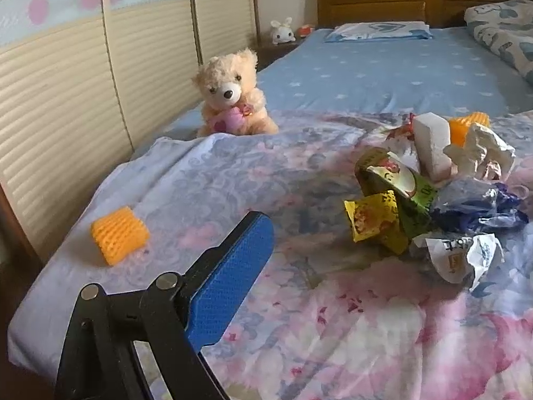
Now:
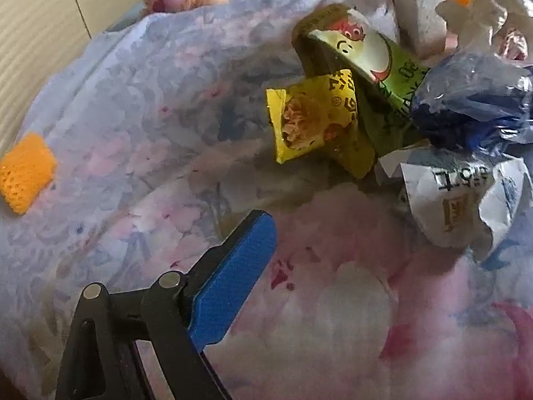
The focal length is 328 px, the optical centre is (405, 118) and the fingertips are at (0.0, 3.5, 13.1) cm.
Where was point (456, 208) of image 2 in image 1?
[455, 260]
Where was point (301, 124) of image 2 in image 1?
[365, 221]
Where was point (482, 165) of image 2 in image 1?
[469, 238]
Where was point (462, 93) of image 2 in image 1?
[457, 201]
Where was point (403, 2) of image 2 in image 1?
[421, 146]
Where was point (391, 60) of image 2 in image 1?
[416, 184]
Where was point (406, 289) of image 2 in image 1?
[429, 308]
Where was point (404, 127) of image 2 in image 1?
[425, 224]
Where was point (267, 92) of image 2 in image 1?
[344, 203]
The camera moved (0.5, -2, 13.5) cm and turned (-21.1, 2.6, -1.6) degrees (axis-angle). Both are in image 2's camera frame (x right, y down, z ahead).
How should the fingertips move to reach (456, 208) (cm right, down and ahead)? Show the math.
In image 1: (455, 260)
Lens distortion: too large to triangulate
Estimated depth ≈ 13.8 cm
Right of the camera = (x - centre x) × depth / focal length = (456 - 405) × 13.8 / 328 = 2.1 cm
Down from the camera = (y - centre y) × depth / focal length = (208 - 118) × 13.8 / 328 = 3.8 cm
From the fingertips = (right, down, depth) - fingertips = (2.1, 3.8, 13.8) - (0.0, 3.5, 13.1) = (2.1, 0.3, 0.7) cm
Between the fingers? maybe
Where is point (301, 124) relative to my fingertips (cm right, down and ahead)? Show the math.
In image 1: (365, 221)
Lens distortion: small
With the camera's turn undone = (365, 221) rotated by (21.1, -2.6, 1.6) degrees = (351, 96)
Parallax in x = 351 - 301 = 50 px
Pixels from centre = 351 - 405 = -54 px
Depth = (focal length × move right - pixels from centre × move ahead) / parallax = (328 × 0.5 - (-54) × 13.5) / 50 = (164 - (-729)) / 50 = 893 / 50 = 17.9 cm
Right of the camera ≈ -5.9 cm
Down from the camera ≈ 0.3 cm
From the fingertips = (right, down, depth) - fingertips = (-5.9, 0.3, 17.9) - (0.0, 3.5, 13.1) = (-5.9, -3.2, 4.8) cm
Between the fingers? no
